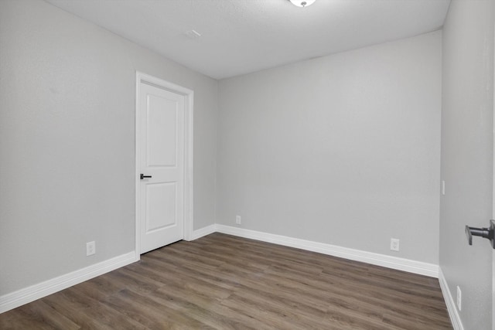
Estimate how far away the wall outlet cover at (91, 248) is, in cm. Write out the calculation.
Opposite edges: (90, 241), (90, 255)
True span ≈ 14.1 cm
Apparent span = 255 - 241 = 14 px
Focal length ≈ 250 px
Depth = focal length * true span / apparent span = 250 * 14.1 / 14 = 251.8 cm
